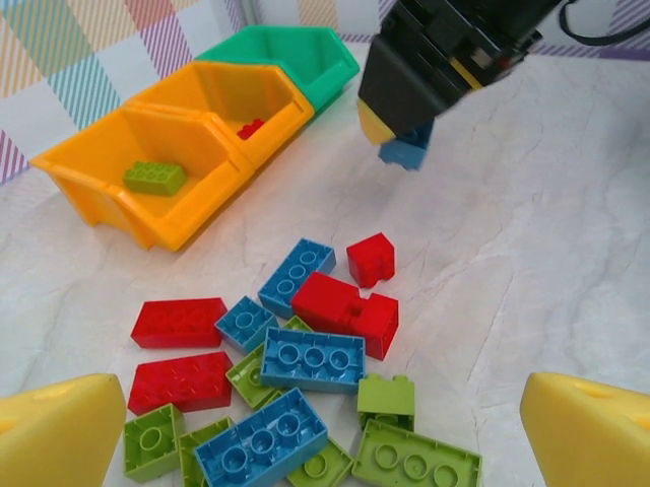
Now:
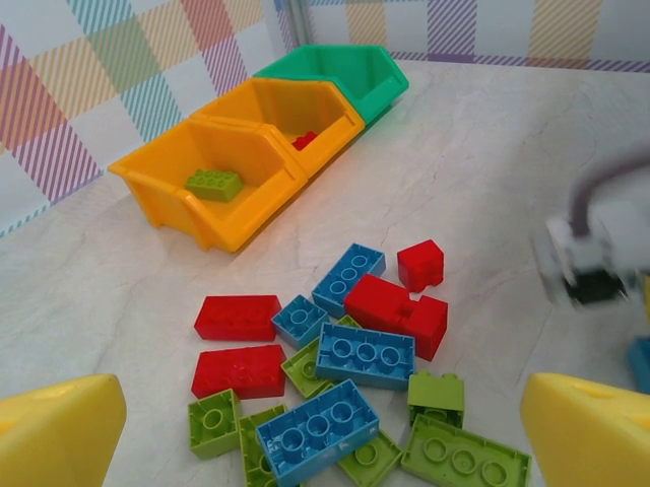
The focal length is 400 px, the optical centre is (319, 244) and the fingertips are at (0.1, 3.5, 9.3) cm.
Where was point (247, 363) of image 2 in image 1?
[189, 374]
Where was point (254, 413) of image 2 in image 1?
[195, 429]
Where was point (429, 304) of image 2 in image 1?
[378, 303]
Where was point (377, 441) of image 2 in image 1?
[327, 451]
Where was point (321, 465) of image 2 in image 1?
[267, 483]
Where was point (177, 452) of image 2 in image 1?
[111, 478]
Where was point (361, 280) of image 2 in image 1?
[309, 278]
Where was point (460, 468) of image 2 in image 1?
[412, 473]
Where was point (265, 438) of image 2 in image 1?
[205, 460]
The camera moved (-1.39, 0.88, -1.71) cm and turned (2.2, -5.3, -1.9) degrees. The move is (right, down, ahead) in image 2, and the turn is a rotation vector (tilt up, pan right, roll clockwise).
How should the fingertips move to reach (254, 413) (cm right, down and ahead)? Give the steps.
In image 1: (195, 429)
Lens distortion: small
With the camera's turn undone = (195, 429) rotated by (-2.2, 5.3, 1.9) degrees = (226, 439)
Disparity in x = 226 − 254 = -28 px
Pixels from centre = 226 − 319 = -93 px
Depth = (focal length × move right − pixels from centre × move ahead) ÷ disparity = (400 × (-1.39) − (-93) × (-1.71)) ÷ (-28) = (-556 − 159.03) ÷ (-28) = -715.03 ÷ (-28) = 25.5 cm
Right of the camera = (x − centre x) × depth ÷ focal length = (254 − 319) × 25.5 ÷ 400 = -4.1 cm
Down from the camera = (y − centre y) × depth ÷ focal length = (413 − 244) × 25.5 ÷ 400 = 10.8 cm
From the fingertips = (right, down, depth) − fingertips = (-4.1, 10.8, 25.5) − (0.1, 3.5, 9.3) = (-4.2, 7.3, 16.2) cm
Would closing now pinch that exact spot? no
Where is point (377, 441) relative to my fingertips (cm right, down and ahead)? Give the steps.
In image 1: (327, 451)
Lens distortion: small
With the camera's turn undone = (327, 451) rotated by (-2.2, 5.3, 1.9) degrees = (357, 473)
Disparity in y = 473 − 441 = 32 px
Pixels from centre = 473 − 244 = 229 px
Depth = (focal length × move down − pixels from centre × move ahead) ÷ disparity = (400 × 0.88 − 229 × (-1.71)) ÷ 32 = (352 − (-391.59)) ÷ 32 = 743.59 ÷ 32 = 23.2 cm
Right of the camera = (x − centre x) × depth ÷ focal length = (377 − 319) × 23.2 ÷ 400 = 3.4 cm
Down from the camera = (y − centre y) × depth ÷ focal length = (441 − 244) × 23.2 ÷ 400 = 11.4 cm
From the fingertips = (right, down, depth) − fingertips = (3.4, 11.4, 23.2) − (0.1, 3.5, 9.3) = (3.3, 7.9, 13.9) cm
Would closing now pinch that exact spot? no
